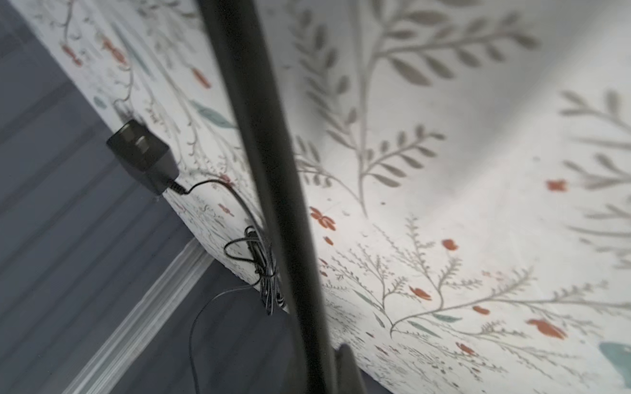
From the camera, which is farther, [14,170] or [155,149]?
[14,170]

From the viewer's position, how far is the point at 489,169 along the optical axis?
0.08 m

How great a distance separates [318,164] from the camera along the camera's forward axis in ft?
0.42

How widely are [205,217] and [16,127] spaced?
182 millimetres

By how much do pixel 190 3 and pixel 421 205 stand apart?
9.4 centimetres

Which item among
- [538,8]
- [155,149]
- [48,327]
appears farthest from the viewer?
[48,327]

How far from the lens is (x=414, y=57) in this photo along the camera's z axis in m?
0.07

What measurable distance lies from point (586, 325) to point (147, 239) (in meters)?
0.58

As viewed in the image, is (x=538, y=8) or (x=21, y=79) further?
(x=21, y=79)

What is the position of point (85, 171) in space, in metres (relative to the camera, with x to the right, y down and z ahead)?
(-0.263, -0.029, 0.377)

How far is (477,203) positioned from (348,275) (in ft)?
0.44

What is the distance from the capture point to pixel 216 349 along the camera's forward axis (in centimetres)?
63.9

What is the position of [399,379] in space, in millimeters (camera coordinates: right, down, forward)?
(110, 222, 432)

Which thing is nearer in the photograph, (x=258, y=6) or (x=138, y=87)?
(x=258, y=6)

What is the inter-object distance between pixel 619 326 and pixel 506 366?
9.2 centimetres

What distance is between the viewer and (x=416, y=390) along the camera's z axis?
1.338 ft

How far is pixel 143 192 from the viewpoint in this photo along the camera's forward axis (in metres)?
0.48

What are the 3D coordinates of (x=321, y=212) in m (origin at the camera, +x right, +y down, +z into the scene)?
(0.003, 0.007, 0.162)

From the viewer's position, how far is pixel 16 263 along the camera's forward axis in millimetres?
365

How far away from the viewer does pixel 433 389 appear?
343 millimetres

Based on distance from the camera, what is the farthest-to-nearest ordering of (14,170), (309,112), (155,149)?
(14,170), (155,149), (309,112)

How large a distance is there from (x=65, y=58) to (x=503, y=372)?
333 mm

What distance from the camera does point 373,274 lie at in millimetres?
184
